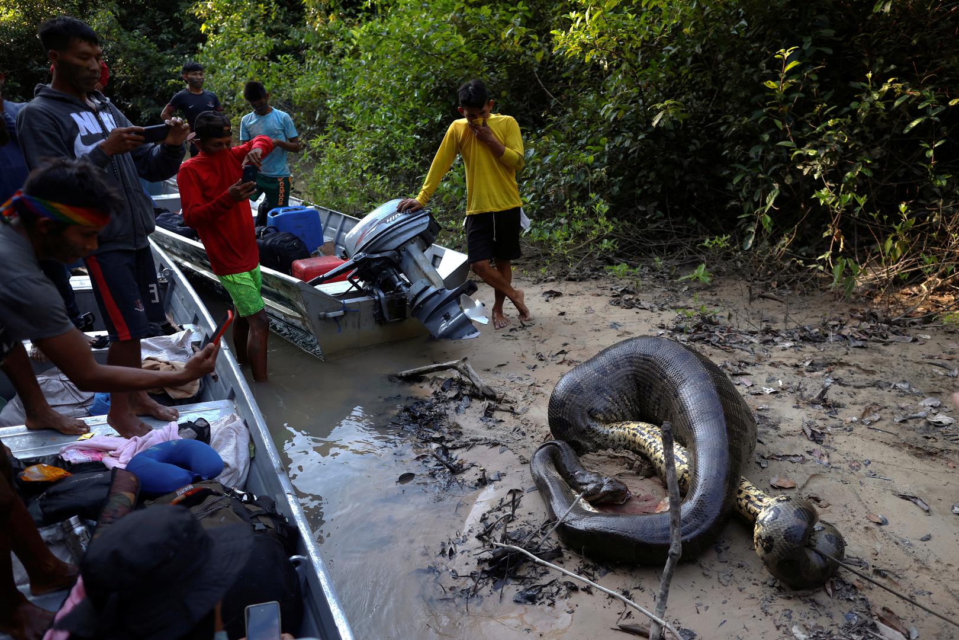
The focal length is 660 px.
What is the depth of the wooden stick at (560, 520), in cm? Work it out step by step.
Opposite edges: (583, 492), (539, 543)
Real span: about 36.2 cm
Span in pixels = sqrt((583 - 539)^2 + (543 - 492)^2) = 67 px
Depth = focal length * real span / span in pixels = 660 * 36.2 / 67 = 356.6 cm
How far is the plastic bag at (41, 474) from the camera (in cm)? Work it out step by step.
Opposite edges: (18, 473), (71, 473)
Real span: about 23.6 cm
Span in pixels = 71 - 18 = 53 px
Depth = focal length * real span / span in pixels = 660 * 23.6 / 53 = 293.9 cm
